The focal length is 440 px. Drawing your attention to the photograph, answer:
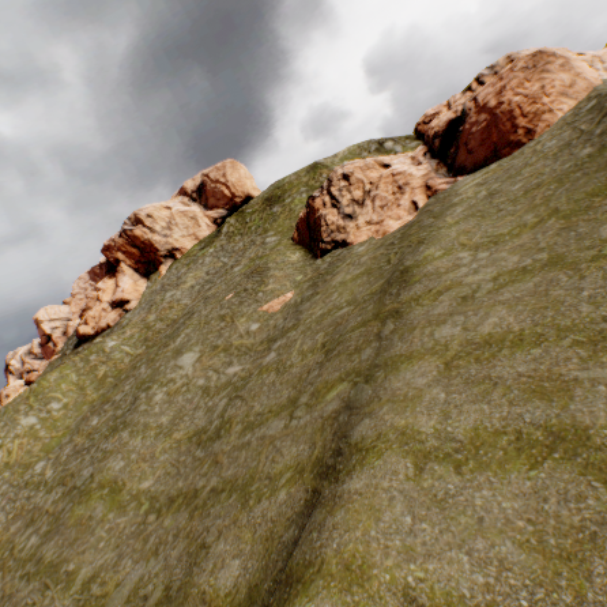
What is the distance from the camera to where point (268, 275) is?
114 feet

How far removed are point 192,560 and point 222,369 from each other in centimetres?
1354

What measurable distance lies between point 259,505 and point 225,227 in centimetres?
4890

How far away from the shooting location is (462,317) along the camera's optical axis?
13037 mm

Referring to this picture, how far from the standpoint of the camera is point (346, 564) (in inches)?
306

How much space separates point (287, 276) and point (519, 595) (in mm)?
27627

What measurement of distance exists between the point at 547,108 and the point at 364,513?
2451cm

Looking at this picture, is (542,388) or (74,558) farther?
(74,558)

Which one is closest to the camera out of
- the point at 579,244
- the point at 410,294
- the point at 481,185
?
the point at 579,244

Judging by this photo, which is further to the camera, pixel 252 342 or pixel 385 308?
pixel 252 342

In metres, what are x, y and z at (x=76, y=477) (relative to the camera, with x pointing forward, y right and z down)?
(23.17, -11.90, 8.91)

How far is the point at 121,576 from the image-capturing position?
47.4ft

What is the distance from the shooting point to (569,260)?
40.8 ft

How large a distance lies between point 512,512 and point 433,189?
24264 millimetres

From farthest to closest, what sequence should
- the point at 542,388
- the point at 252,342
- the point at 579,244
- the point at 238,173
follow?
the point at 238,173, the point at 252,342, the point at 579,244, the point at 542,388

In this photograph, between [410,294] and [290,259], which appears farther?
[290,259]

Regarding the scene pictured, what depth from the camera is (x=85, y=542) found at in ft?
57.5

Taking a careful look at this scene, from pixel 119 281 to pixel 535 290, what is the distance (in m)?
60.7

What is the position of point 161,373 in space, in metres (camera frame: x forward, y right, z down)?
(28.36, -9.30, 4.40)

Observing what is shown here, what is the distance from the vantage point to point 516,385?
9718mm

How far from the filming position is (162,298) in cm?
4827

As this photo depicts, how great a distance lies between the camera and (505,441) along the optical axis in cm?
872

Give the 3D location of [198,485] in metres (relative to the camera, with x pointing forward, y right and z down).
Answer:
(16.32, -3.87, 6.43)
